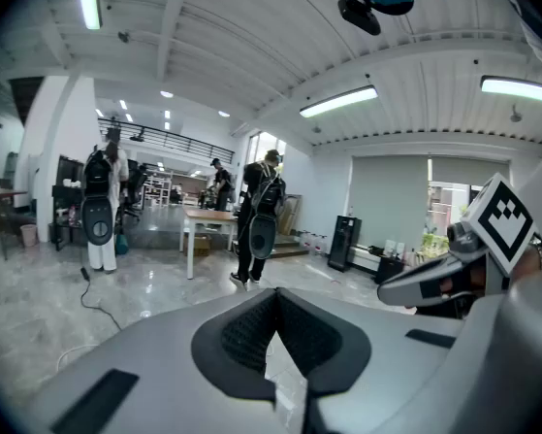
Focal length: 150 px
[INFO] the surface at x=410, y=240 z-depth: 220 cm
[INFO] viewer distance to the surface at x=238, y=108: 251 cm
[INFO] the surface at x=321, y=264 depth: 293 cm
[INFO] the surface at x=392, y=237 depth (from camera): 249 cm
